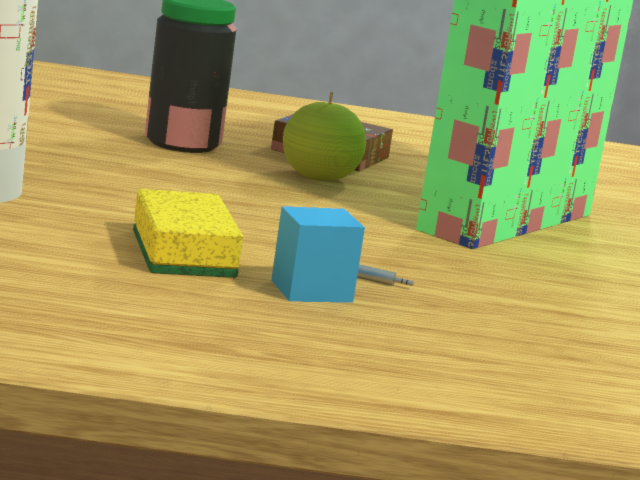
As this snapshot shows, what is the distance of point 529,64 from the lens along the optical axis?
3.772 ft

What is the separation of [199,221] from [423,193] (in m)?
0.225

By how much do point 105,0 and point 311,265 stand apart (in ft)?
11.618

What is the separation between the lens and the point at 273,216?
1.174m

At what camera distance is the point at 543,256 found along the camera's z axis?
3.852 feet

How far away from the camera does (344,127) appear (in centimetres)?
126.3

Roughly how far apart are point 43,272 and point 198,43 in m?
0.365

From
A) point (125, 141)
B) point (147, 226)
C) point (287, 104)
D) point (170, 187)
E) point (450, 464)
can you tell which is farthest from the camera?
point (287, 104)

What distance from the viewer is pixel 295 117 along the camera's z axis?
1.276 m

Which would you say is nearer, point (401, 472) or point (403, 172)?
point (401, 472)

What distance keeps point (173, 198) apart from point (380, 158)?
13.90 inches

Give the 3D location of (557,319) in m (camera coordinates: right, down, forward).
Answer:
(0.160, 0.054, 1.036)

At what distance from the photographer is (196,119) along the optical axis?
130.7 cm

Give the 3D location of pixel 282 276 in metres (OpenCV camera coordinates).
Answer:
(-0.025, 0.024, 1.009)

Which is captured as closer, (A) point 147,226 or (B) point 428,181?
(A) point 147,226

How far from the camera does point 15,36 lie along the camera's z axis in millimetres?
1075

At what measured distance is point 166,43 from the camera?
50.96 inches
